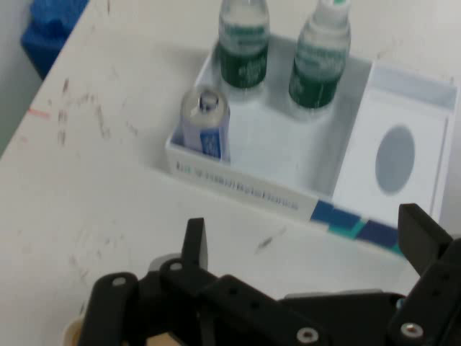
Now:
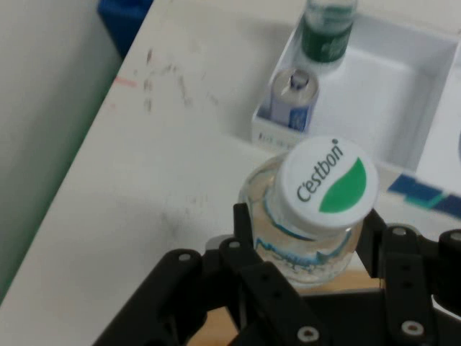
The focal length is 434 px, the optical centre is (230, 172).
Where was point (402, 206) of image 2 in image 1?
[327, 236]
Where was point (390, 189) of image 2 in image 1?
[312, 218]
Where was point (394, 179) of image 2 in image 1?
[313, 206]
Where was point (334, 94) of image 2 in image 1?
[257, 122]
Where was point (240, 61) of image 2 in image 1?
[161, 90]
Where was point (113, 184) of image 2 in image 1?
[18, 222]
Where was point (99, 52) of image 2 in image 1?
[24, 86]
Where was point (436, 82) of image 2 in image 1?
[356, 107]
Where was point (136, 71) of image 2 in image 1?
[50, 101]
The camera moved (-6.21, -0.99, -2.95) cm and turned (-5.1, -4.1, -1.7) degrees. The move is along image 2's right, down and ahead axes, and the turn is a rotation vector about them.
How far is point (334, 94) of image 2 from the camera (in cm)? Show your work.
Match in image 1: (257, 122)
Lens distortion: small
With the camera's turn undone = (257, 122) rotated by (5.1, 4.1, 1.7) degrees = (291, 83)
Shift in x = 291 - 334 = -43 px
Pixels from centre = 291 - 230 = 61 px
Depth = (focal length * move right - pixels from centre * move ahead) / shift = (434 * (-6.21) - 61 * (-2.95)) / (-43) = (-2695.14 - (-179.95)) / (-43) = -2515.19 / (-43) = 58.5 cm
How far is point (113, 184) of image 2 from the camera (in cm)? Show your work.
Match in image 1: (18, 222)
Lens distortion: small
With the camera's turn undone = (18, 222) rotated by (5.1, 4.1, 1.7) degrees = (56, 177)
Shift in x = 56 - 113 = -57 px
Pixels from centre = 56 - 230 = -174 px
Depth = (focal length * move right - pixels from centre * move ahead) / shift = (434 * (-6.21) - (-174) * (-2.95)) / (-57) = (-2695.14 - 513.3) / (-57) = -3208.44 / (-57) = 56.3 cm
